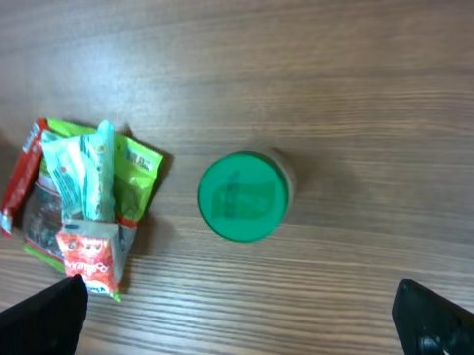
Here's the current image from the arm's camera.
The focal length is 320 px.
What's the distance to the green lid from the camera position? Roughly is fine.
approximately 223 millimeters

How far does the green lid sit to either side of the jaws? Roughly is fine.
right by 2 millimeters

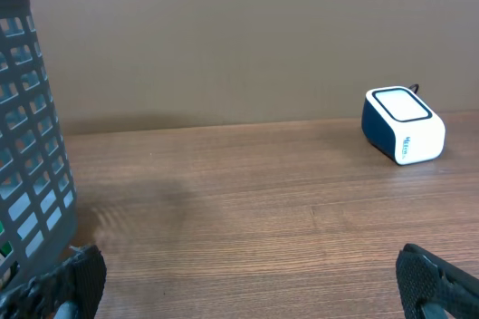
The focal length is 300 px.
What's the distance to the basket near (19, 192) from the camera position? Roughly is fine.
approximately 249 millimeters

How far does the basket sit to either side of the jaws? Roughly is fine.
left by 199 millimeters

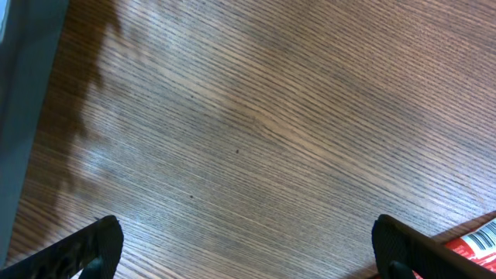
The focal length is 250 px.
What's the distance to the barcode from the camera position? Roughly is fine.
approximately 157 millimeters

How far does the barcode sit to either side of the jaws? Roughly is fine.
right by 148 millimeters

